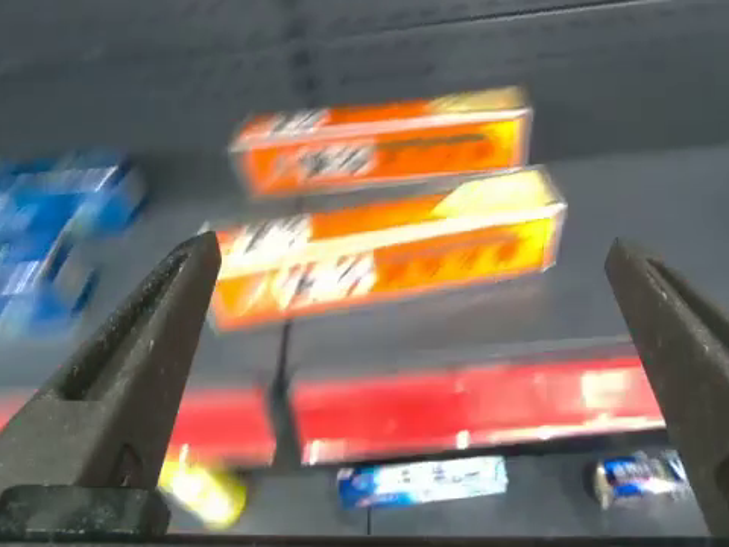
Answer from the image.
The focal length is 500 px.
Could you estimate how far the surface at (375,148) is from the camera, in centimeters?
around 31.9 cm
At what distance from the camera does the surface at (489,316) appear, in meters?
around 0.256 m
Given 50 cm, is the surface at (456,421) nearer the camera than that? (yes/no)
yes
